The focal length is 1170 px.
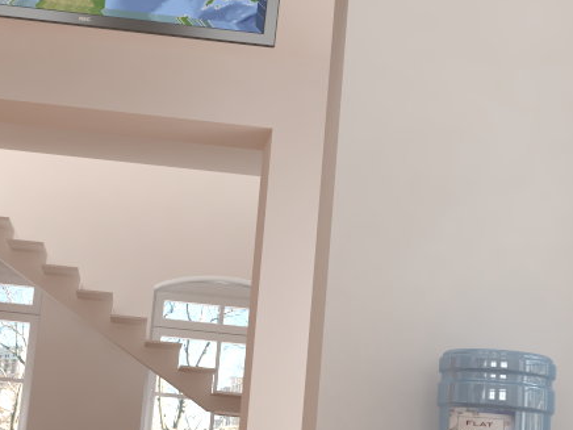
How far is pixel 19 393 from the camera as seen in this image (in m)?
12.1

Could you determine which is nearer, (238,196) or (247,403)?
(247,403)

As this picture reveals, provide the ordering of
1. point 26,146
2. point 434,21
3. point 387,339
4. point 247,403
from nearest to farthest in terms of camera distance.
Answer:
point 387,339 → point 434,21 → point 247,403 → point 26,146

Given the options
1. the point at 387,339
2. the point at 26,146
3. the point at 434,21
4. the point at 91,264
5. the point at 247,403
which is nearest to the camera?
the point at 387,339

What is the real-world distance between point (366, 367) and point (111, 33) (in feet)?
10.6

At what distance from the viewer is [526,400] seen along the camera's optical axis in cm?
369

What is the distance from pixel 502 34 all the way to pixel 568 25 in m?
0.25

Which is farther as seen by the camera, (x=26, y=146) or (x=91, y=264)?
(x=91, y=264)

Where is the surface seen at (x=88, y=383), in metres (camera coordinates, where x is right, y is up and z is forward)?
(-1.76, -1.49, 10.21)

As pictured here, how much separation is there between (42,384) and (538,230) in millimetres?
6778

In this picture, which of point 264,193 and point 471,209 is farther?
point 264,193

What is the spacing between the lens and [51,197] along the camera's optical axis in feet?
34.5

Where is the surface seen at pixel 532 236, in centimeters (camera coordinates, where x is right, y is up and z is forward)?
(88, -8, 427)

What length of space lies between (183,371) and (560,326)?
579 centimetres

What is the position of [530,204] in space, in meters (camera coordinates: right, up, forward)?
(0.88, 0.04, 4.29)

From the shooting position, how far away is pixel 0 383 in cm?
1214

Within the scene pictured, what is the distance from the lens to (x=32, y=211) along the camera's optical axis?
10.5 m

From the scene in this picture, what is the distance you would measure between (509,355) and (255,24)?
4.84 feet

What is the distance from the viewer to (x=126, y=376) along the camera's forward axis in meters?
10.3

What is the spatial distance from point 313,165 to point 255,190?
403 centimetres

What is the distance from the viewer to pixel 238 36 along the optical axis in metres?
4.20

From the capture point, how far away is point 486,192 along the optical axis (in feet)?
14.0

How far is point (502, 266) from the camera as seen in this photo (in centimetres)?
423
